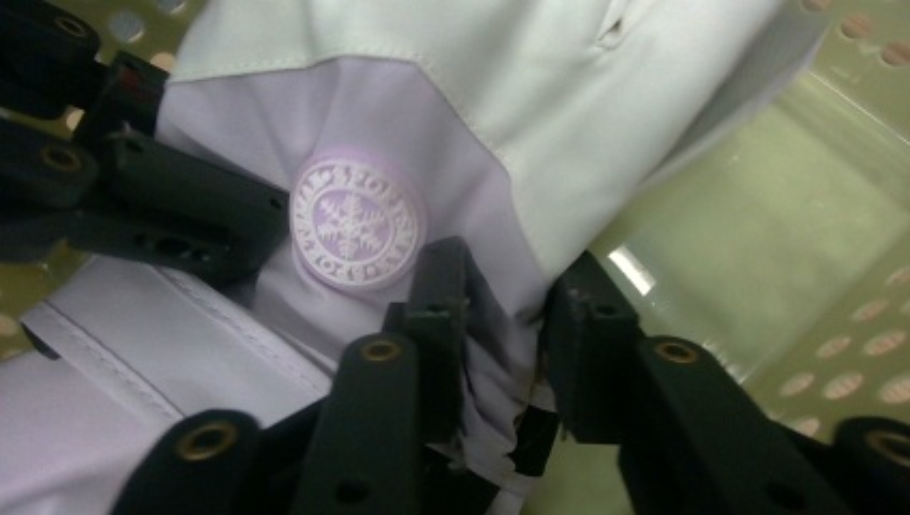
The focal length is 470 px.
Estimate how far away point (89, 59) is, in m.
0.09
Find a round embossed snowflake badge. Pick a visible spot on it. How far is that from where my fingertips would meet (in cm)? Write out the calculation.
Where the fingertips would meet: at (490, 293), depth ≈ 11.2 cm
Round embossed snowflake badge: at (359, 230), depth ≈ 8.6 cm
Ahead = object depth − fingertip depth = 8.6 − 11.2 = -2.6 cm
Right of the fingertips ≈ -2.6 cm
Down from the fingertips ≈ -1.3 cm
Straight-line distance = √(ahead² + right² + down²) = √((-2.6)² + (-2.6)² + (-1.3)²) = 3.9 cm
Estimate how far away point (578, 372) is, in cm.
7.4
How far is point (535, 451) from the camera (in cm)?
10.3
